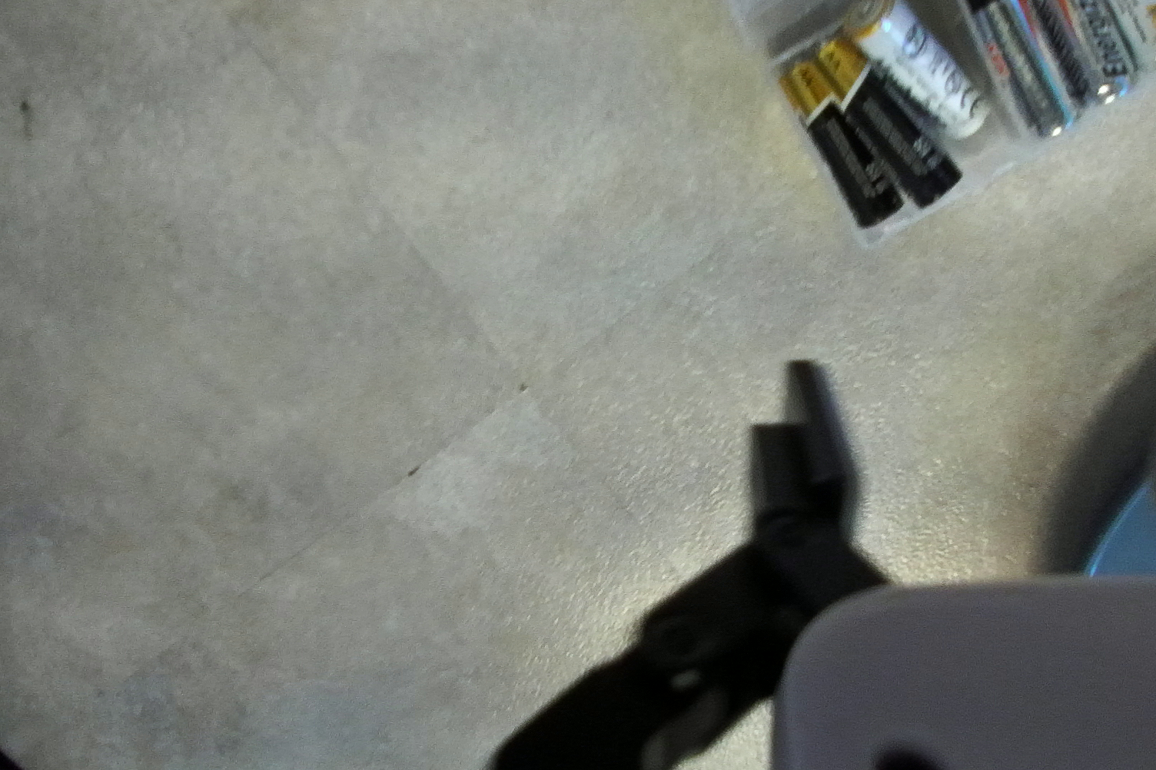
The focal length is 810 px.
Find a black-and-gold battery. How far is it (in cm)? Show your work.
Location: (921, 166)
Edges: (820, 48), (943, 194)
Size in pixels = √((943 − 820)² + (194 − 48)²) = 191 px
True size ≈ 4.9 cm
Distance = focal length × true size / size in pixels = 810 × 4.9 / 191 = 20.8 cm
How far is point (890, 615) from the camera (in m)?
0.078
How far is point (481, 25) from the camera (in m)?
0.237
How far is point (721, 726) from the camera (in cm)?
10.4
